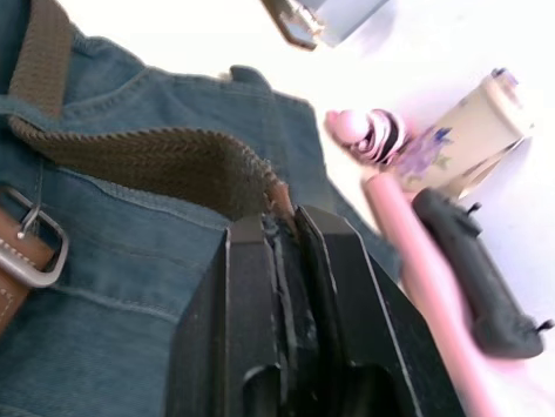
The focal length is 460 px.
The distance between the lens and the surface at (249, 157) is 11.7 centimeters.
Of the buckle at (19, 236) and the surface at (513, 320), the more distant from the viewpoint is the surface at (513, 320).
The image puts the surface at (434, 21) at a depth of 73.0 centimeters.
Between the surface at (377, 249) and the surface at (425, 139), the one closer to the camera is the surface at (377, 249).
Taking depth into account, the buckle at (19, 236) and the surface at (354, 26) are 70.4 centimeters apart.
